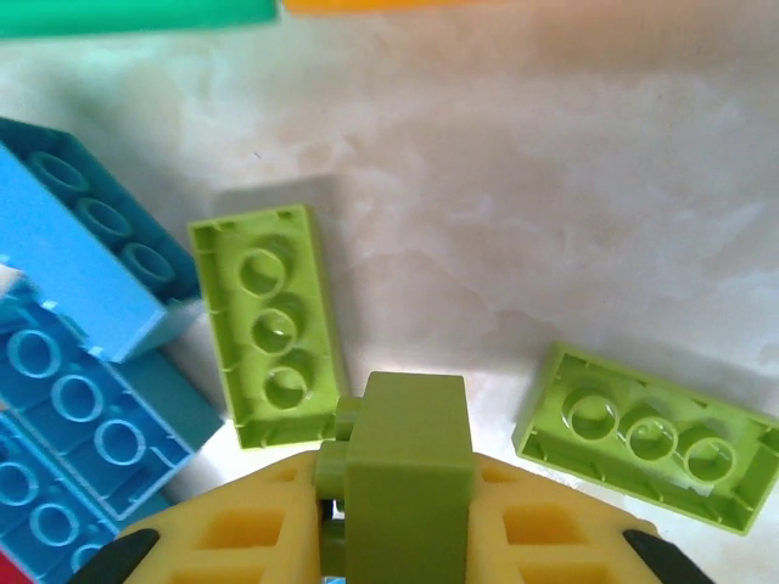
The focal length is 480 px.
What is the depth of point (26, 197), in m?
0.107
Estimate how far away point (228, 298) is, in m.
0.130
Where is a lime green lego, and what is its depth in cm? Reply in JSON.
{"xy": [398, 465], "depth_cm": 7.1}
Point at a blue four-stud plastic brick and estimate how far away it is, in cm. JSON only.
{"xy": [106, 268], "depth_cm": 10.9}
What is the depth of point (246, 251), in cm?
12.5
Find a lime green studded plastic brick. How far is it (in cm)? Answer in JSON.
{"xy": [634, 432], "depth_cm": 12.9}
